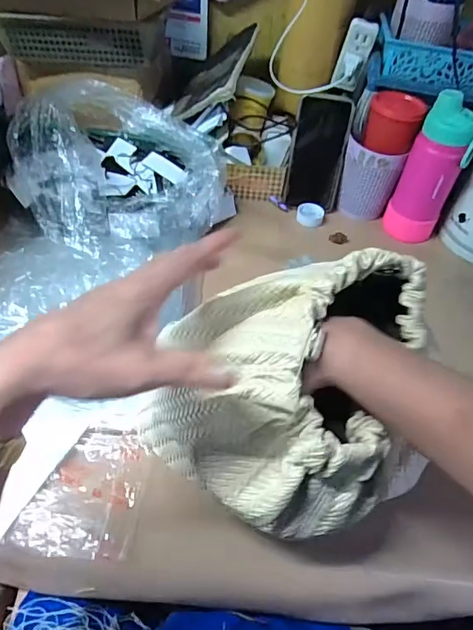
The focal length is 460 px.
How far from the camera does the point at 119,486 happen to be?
425 mm

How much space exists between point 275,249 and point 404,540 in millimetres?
465

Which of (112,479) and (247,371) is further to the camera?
(112,479)

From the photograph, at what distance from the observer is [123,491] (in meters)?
0.418

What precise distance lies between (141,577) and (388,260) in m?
0.346

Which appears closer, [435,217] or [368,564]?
[368,564]

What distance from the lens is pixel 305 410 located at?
0.281 m

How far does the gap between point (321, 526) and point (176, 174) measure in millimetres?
519

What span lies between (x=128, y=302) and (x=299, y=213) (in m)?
0.522

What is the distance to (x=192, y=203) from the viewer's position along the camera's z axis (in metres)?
0.626

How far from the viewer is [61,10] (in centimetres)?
63.8

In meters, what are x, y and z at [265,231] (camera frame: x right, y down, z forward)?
(0.046, -0.136, 0.748)

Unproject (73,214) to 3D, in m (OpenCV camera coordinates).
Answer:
(-0.195, -0.121, 0.553)

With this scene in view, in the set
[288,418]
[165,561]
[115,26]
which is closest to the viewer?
[288,418]

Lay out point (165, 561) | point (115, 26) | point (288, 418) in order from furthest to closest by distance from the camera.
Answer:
point (115, 26) > point (165, 561) > point (288, 418)

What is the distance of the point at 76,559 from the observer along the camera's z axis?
391 millimetres

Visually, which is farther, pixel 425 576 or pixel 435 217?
pixel 435 217

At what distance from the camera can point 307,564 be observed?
17.29 inches

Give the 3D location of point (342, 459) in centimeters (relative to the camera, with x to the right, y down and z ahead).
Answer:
(6.4, 8.7, 27.6)

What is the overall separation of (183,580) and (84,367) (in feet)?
0.949

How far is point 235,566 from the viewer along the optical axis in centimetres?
43.2

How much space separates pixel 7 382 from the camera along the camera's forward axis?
0.743 feet

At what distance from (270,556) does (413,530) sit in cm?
13.7
